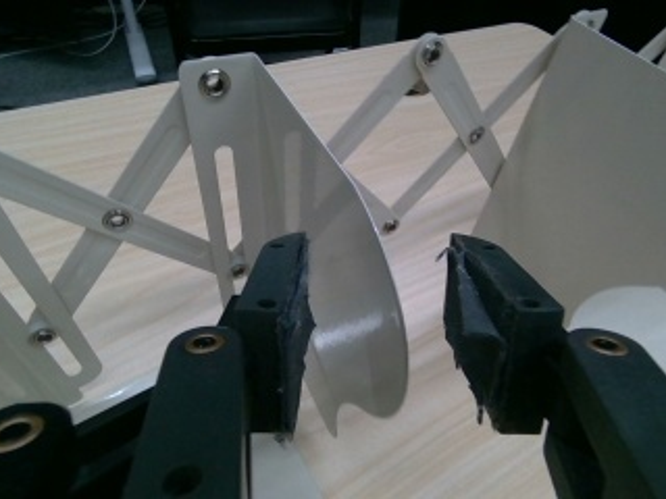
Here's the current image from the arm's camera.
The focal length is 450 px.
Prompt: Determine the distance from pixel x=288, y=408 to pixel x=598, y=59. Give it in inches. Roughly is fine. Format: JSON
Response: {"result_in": 7}

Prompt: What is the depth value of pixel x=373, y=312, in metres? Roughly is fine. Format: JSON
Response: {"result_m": 0.13}

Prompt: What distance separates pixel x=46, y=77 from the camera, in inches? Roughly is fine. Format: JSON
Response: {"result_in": 62}

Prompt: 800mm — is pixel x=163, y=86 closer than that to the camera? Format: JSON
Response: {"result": true}

